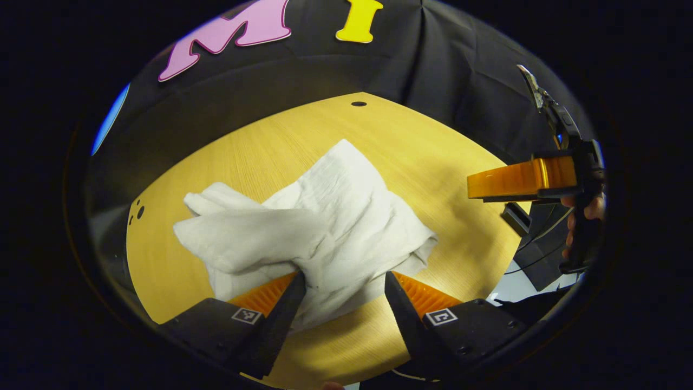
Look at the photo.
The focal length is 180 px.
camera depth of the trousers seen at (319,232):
17.1 cm.
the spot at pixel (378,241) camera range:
16.8 cm.
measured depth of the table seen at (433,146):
34.6 cm.
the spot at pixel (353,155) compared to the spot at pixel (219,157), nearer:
The spot at pixel (353,155).
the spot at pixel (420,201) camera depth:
24.9 cm.
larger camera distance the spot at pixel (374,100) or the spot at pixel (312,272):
The spot at pixel (374,100).
